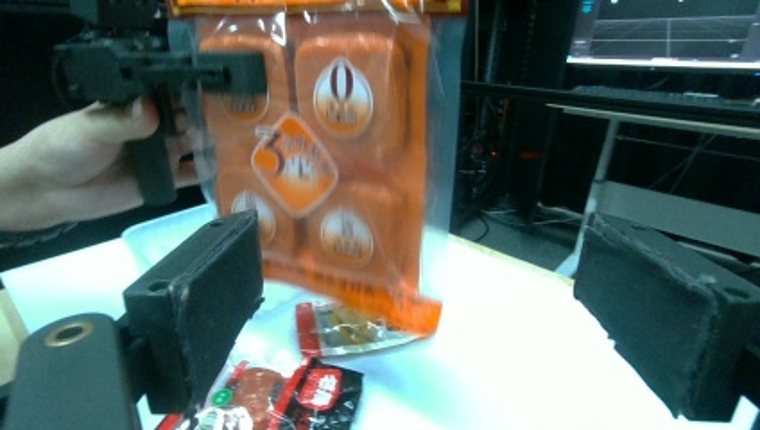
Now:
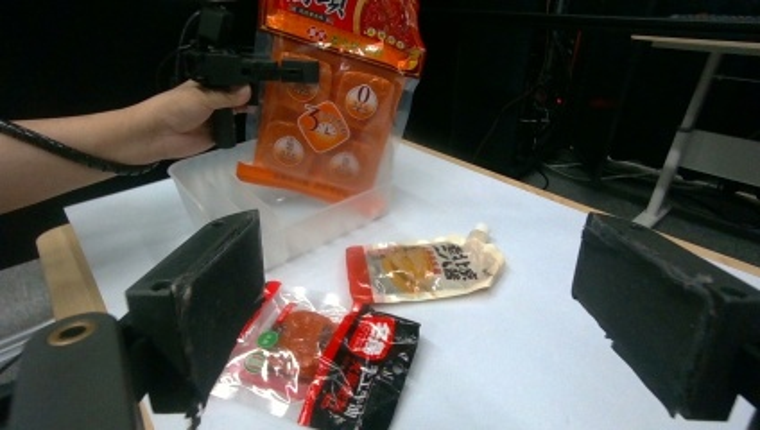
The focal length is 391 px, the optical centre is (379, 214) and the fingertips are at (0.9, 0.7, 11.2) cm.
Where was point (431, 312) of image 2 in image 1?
[374, 362]
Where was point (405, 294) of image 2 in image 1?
[351, 346]
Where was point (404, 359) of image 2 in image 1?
[349, 407]
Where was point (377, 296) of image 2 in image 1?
[324, 350]
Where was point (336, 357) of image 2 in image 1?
[286, 410]
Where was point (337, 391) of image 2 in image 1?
out of view
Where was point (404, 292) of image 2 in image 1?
[349, 345]
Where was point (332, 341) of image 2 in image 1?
[283, 395]
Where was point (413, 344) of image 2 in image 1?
[357, 393]
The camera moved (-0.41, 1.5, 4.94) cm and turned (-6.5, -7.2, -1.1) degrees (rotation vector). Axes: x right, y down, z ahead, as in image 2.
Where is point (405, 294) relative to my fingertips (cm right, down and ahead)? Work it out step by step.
Same point in image 1: (351, 346)
Lens distortion: small
With the camera's turn undone = (351, 346) rotated by (6.5, 7.2, 1.1) degrees = (398, 298)
Disparity in x = 398 - 405 = -7 px, too small to triangulate
Depth ≈ 36.7 cm
Right of the camera = (x - centre x) × depth / focal length = (405 - 379) × 36.7 / 391 = 2.4 cm
Down from the camera = (y - centre y) × depth / focal length = (294 - 214) × 36.7 / 391 = 7.5 cm
Offset = (right, down, depth) - fingertips = (2.4, 7.5, 36.7) - (0.9, 0.7, 11.2) = (1.5, 6.8, 25.5) cm
Would closing now pinch that exact spot? no
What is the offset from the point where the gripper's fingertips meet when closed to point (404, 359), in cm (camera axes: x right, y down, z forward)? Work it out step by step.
Same point in image 1: (349, 407)
Lens distortion: small
With the camera's turn undone = (349, 407) rotated by (6.5, 7.2, 1.1) degrees = (395, 354)
Disparity in x = 395 - 404 = -9 px, too small to triangulate
Depth ≈ 29.9 cm
Right of the camera = (x - centre x) × depth / focal length = (404 - 379) × 29.9 / 391 = 1.9 cm
Down from the camera = (y - centre y) × depth / focal length = (359 - 214) × 29.9 / 391 = 11.1 cm
Offset = (right, down, depth) - fingertips = (1.9, 11.1, 29.9) - (0.9, 0.7, 11.2) = (1.0, 10.4, 18.7) cm
Would closing now pinch that exact spot? no
